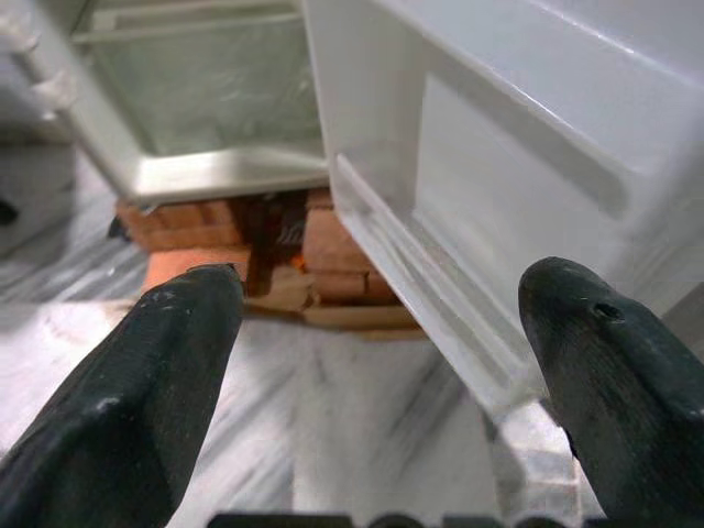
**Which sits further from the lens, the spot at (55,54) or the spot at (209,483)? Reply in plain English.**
Of the two, the spot at (209,483) and the spot at (55,54), the farther is the spot at (209,483).

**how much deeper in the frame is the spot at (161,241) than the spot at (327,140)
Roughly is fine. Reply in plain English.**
The spot at (161,241) is farther from the camera than the spot at (327,140) by 37cm.

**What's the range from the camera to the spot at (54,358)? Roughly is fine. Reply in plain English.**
The range from the camera to the spot at (54,358) is 86cm.

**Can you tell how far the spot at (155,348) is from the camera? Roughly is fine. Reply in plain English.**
The spot at (155,348) lies at roughly 6cm from the camera.

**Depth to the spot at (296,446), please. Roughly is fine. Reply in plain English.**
From the viewpoint of this photo, the spot at (296,446) is 74cm away.

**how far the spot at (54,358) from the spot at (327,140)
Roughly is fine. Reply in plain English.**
The 3D distance between the spot at (54,358) and the spot at (327,140) comes to 73cm.

